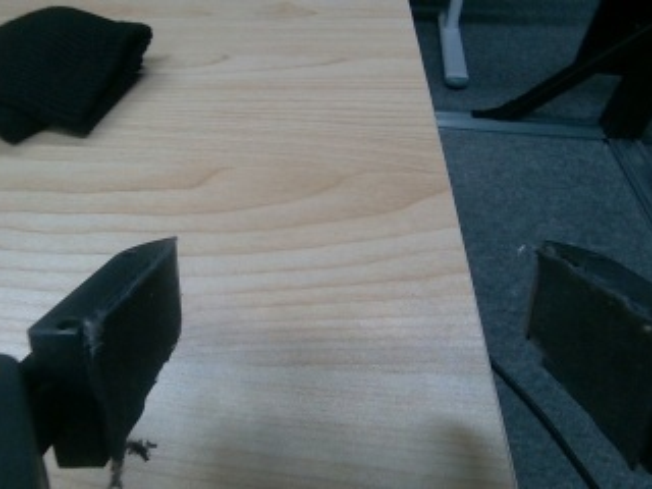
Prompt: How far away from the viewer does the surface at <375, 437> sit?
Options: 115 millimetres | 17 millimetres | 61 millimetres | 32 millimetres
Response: 115 millimetres

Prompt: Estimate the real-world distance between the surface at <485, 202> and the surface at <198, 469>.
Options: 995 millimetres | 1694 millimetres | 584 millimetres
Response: 995 millimetres

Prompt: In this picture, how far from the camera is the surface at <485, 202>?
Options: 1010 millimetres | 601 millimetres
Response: 1010 millimetres

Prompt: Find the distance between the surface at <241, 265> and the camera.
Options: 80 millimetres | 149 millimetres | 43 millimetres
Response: 149 millimetres

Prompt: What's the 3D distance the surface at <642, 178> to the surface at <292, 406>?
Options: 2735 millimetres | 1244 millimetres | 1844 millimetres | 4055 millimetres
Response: 1244 millimetres

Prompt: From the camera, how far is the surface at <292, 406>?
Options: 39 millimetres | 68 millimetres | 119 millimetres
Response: 119 millimetres

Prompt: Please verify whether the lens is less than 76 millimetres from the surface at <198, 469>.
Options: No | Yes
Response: No

